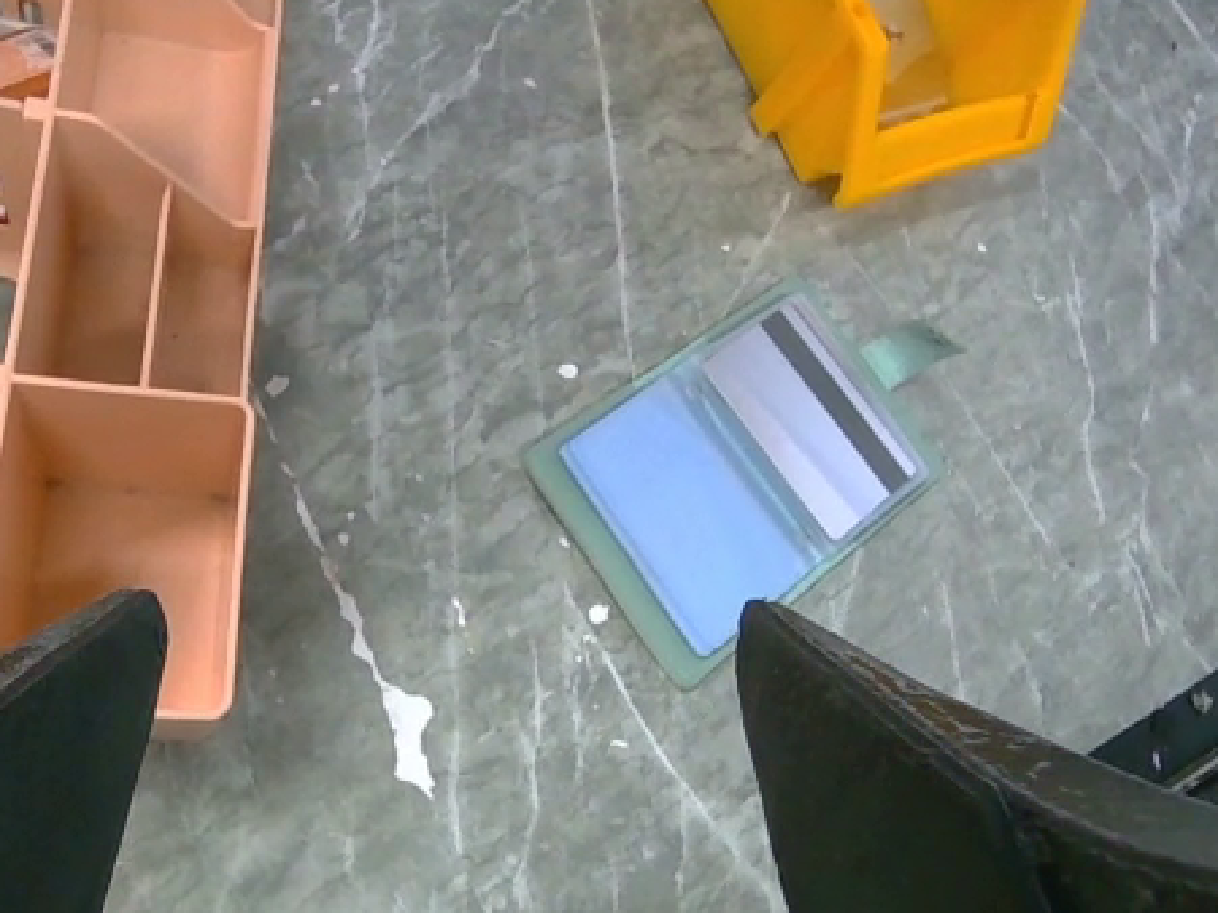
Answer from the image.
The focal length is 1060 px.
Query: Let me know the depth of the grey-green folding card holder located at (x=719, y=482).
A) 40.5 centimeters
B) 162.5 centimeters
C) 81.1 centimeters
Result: A)
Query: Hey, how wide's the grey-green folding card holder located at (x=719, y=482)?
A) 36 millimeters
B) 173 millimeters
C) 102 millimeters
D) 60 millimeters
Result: C)
